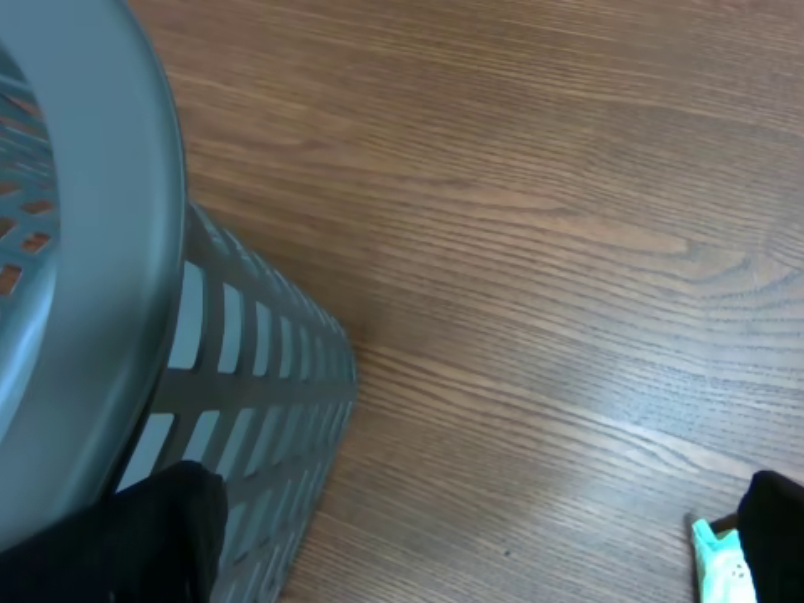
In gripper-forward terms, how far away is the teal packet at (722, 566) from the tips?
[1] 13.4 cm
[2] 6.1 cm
1
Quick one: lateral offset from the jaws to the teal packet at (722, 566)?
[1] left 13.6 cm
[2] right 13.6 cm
2
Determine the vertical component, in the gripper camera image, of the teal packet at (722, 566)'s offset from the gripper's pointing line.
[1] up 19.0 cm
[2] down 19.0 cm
2
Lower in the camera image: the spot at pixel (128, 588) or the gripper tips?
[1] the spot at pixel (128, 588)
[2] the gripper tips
1
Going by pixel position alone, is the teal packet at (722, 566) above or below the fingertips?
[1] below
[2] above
1
